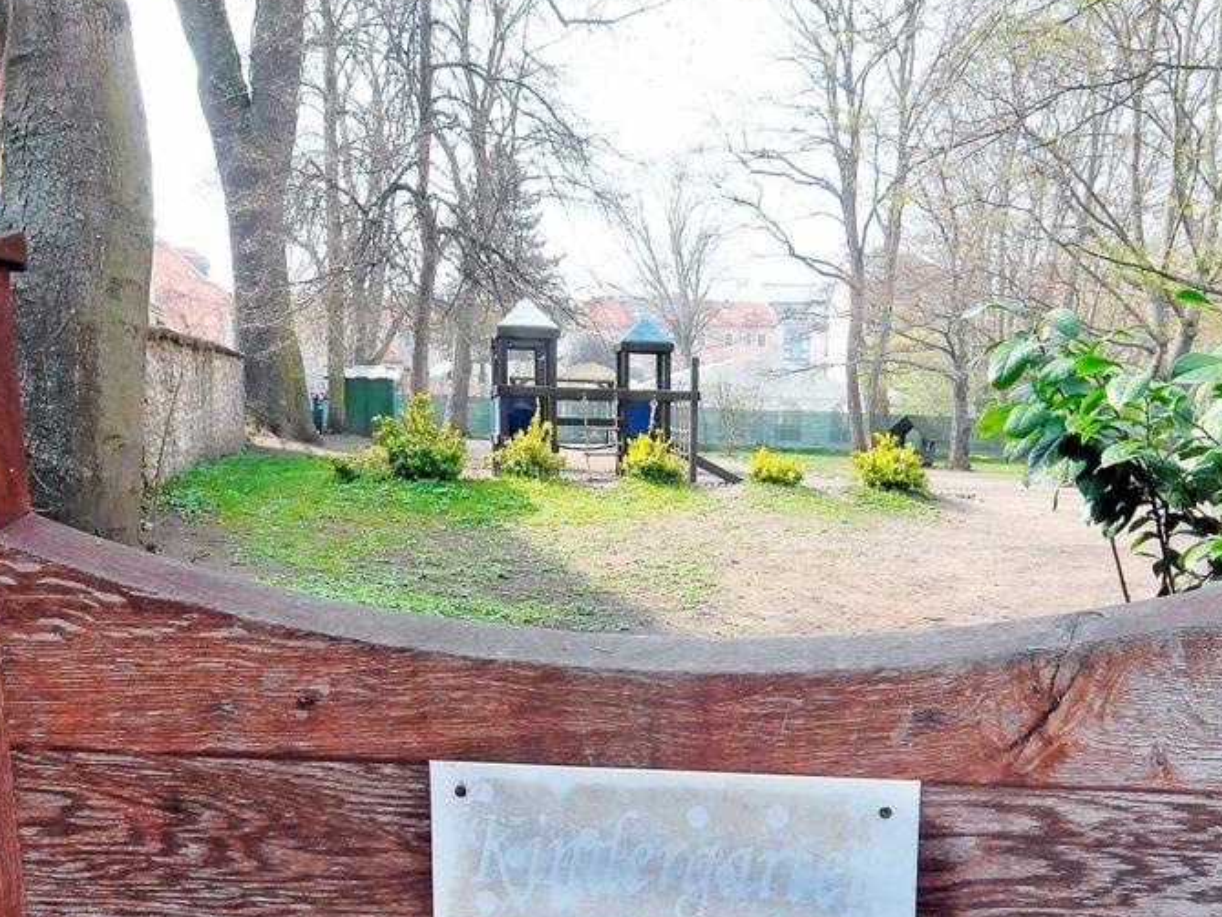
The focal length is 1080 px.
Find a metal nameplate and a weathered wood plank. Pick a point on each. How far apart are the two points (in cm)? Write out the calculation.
Metal nameplate: pixel (678, 863), depth ≈ 66.3 cm
Weathered wood plank: pixel (738, 706), depth ≈ 66.0 cm
Difference across the image ≈ 10.5 cm
Depth difference = 66.3 - 66.0 = 0.3 cm
Distance = sqrt(difference across the image^2 + depth difference^2) = sqrt(10.5^2 + 0.3^2) = 10.5 cm
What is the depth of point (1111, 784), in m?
0.652
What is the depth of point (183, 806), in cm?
68.1
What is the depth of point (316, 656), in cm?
67.2
